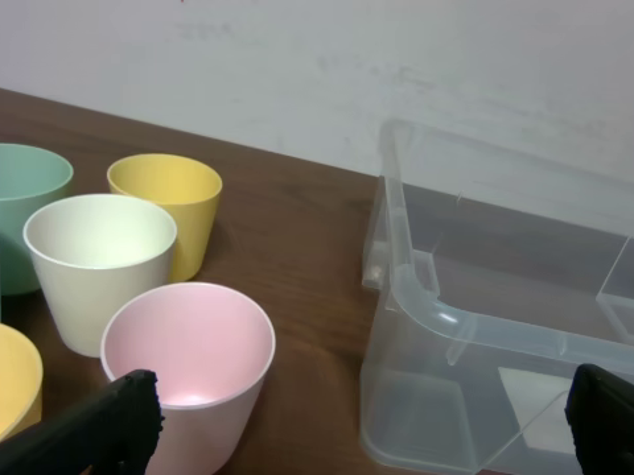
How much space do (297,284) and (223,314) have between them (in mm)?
151

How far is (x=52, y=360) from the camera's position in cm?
28.0

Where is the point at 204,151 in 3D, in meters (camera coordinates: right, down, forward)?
(-0.144, -0.112, 0.568)

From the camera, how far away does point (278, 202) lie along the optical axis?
49.9 cm

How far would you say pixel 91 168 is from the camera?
0.48 m

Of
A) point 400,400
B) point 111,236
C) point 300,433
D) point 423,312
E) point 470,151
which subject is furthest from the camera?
point 470,151

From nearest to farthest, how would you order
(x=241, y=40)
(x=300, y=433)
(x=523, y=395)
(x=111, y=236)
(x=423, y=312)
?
(x=423, y=312) < (x=523, y=395) < (x=300, y=433) < (x=111, y=236) < (x=241, y=40)

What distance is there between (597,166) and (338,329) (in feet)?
1.56

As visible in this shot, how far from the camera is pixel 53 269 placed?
23.5cm

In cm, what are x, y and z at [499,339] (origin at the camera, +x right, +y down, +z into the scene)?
(7.8, 4.3, 17.5)

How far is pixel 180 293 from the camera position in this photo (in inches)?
9.18

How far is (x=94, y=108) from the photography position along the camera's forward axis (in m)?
0.60

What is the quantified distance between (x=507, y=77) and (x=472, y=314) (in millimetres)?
454

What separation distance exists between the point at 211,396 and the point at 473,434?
155mm

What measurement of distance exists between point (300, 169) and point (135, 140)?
0.21 m

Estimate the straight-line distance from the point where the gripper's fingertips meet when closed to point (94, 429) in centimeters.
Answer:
4.9

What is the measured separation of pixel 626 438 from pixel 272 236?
1.289 feet

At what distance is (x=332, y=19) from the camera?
1.673ft

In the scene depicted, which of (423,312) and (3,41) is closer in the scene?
(423,312)

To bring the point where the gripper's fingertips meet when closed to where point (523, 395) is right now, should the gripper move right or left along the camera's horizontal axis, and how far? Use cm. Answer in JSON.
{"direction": "right", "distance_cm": 9.5}

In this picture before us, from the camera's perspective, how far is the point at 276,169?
0.57 meters

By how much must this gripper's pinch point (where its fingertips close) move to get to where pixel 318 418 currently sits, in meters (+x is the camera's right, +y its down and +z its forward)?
(-0.006, 0.084, 0.183)

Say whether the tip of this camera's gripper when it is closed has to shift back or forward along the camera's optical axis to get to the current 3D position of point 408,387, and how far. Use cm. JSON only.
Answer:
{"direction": "forward", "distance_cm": 12.8}

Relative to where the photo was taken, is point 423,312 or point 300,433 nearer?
point 423,312

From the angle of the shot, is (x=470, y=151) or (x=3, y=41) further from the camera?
(x=3, y=41)

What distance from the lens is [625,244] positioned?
0.43m

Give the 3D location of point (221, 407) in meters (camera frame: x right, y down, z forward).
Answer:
(-0.040, 0.072, 0.185)
